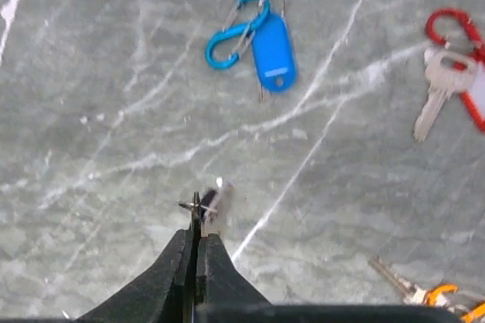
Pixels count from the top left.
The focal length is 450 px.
(1) Let me know the depth of the blue tag @ (272, 54).
Solution: The depth is 10.4 inches.
(2) Jaw opening for the blue tag @ (272, 54)?
Solution: It measures about 0.9 inches.
(3) What's the overall length of the blue tag @ (272, 54)?
Solution: Estimated 1.7 inches.
(4) Tell me the distance between the camera and the silver key @ (446, 79).
Solution: Close to 10.0 inches.
